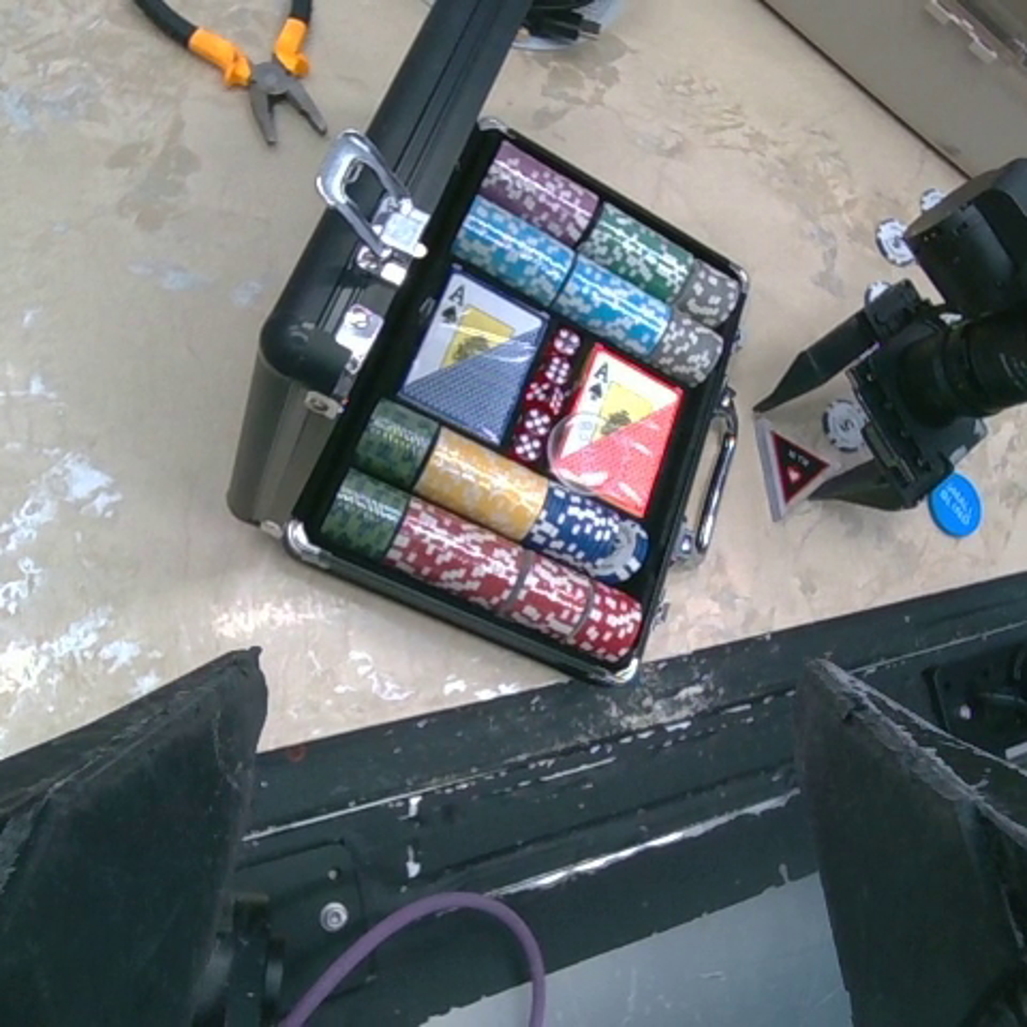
Q: Which one is more in the foreground, the blue disc at (959, 514) or the yellow disc at (473, 480)?
Options: the yellow disc | the blue disc
A: the yellow disc
Q: Is the yellow disc at (473, 480) small enough across to fit a 1.7 cm opening?
Options: No | Yes
A: No
Q: Along its longest axis, how long is the yellow disc at (473, 480)?
Options: 10 cm | 7 cm | 15 cm | 4 cm
A: 7 cm
Q: How much distance lies between the yellow disc at (473, 480) and the blue disc at (959, 514), point to point?
Options: 19 cm | 40 cm | 9 cm
A: 40 cm
